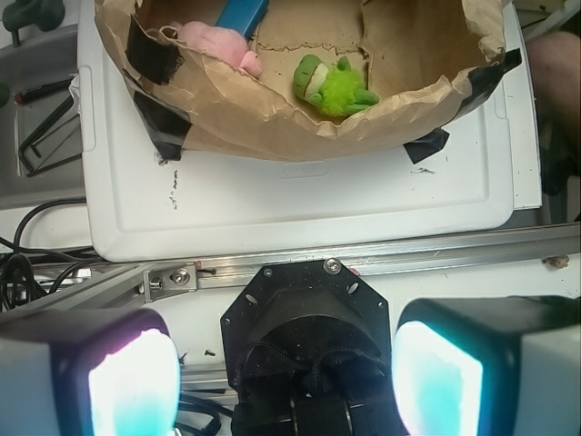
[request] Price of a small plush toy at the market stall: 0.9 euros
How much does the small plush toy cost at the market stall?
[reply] The small plush toy costs 0.9 euros.
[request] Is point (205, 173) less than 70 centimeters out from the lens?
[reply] Yes.
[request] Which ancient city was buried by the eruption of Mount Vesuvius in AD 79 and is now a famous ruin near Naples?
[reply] The city was Pompeii.
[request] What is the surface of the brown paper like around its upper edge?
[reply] Creased and wrinkled
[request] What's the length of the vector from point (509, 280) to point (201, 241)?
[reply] ~28.8 centimeters
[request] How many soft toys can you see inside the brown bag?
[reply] There are two soft toys in the bag.
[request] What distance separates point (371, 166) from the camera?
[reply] Roughly 26.7 centimeters.
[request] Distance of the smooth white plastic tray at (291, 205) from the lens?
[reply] The smooth white plastic tray at (291, 205) sits about 27.2 centimeters away.
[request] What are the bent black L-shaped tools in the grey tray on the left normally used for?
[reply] Turning hex socket screws
